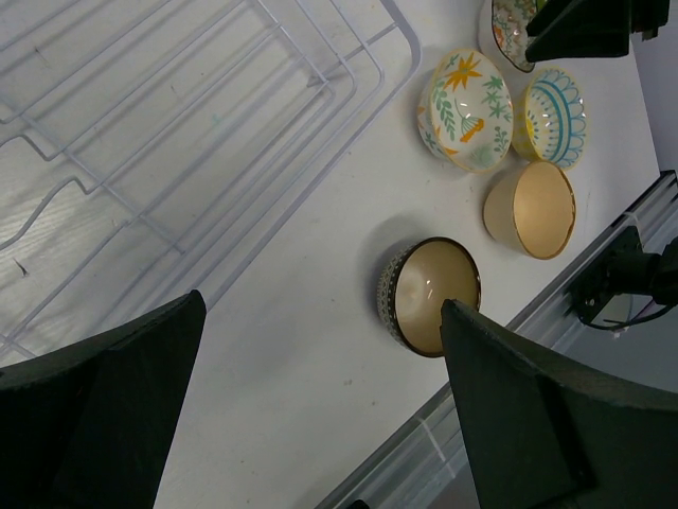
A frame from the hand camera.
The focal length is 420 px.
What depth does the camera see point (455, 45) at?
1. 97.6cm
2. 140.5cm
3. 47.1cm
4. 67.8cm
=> 3. 47.1cm
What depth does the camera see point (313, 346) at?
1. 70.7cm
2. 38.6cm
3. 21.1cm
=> 2. 38.6cm
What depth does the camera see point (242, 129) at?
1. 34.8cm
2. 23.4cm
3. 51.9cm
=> 1. 34.8cm
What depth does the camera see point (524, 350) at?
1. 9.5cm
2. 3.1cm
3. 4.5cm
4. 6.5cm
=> 1. 9.5cm
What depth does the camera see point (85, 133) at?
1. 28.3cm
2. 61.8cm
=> 1. 28.3cm
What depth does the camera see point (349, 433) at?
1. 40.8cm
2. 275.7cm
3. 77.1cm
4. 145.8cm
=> 1. 40.8cm
